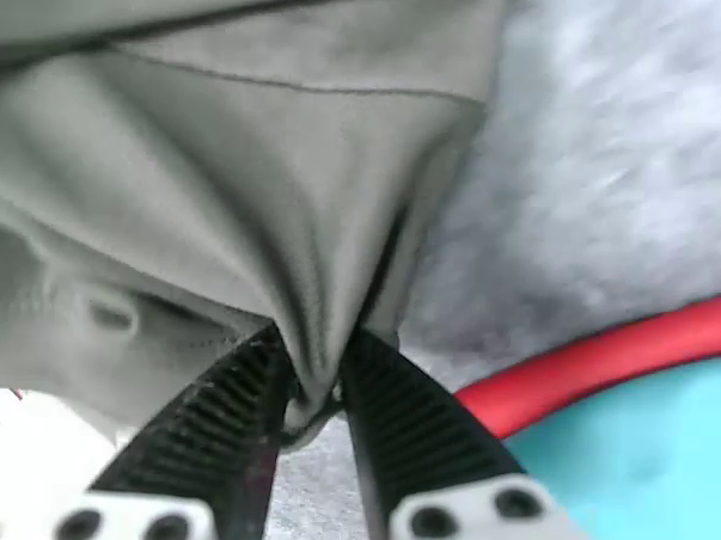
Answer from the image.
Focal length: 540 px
range to pixel 280,375: 114 millimeters
depth to pixel 270,212: 130 millimeters
pixel 691,412 ↔ pixel 542,519 distance: 56 millimeters
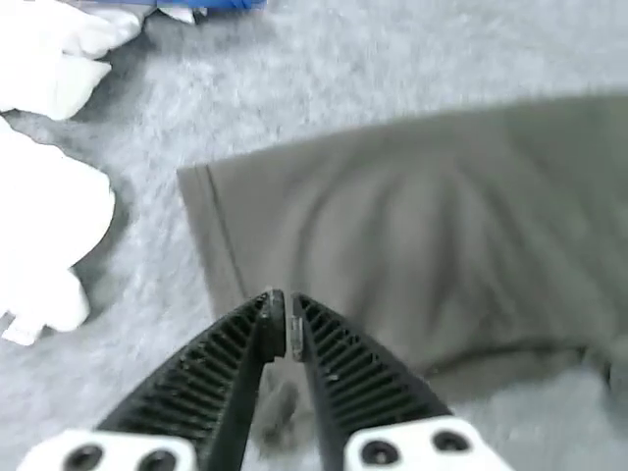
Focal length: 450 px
range to pixel 284,135: 272 millimeters
depth to pixel 479,61: 283 millimeters
pixel 288,251 ↔ pixel 151,75 distance: 143 millimeters
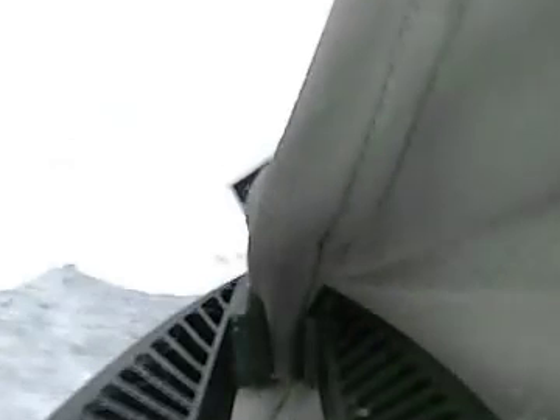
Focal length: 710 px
range to pixel 493,142: 130 millimeters
depth to pixel 206,106: 130 millimeters
pixel 465,70 ↔ pixel 16,319 distance: 116 millimeters
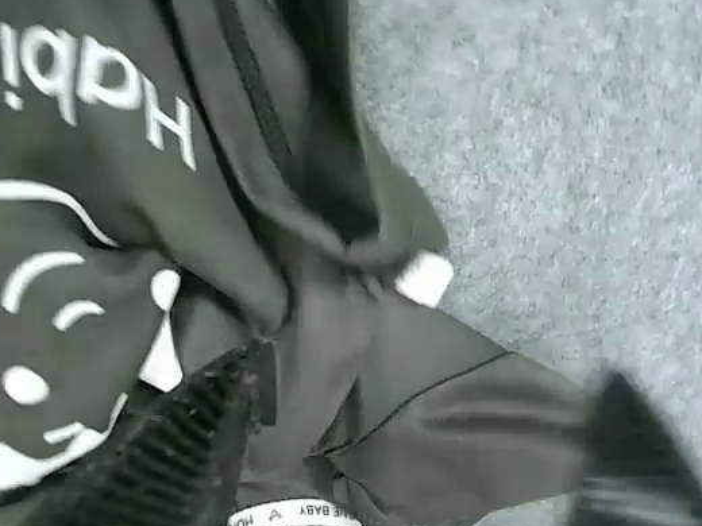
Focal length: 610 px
range to pixel 408,465: 223 millimeters
depth to pixel 277,463: 213 millimeters
pixel 408,465 ↔ pixel 660,111 distance: 157 millimeters
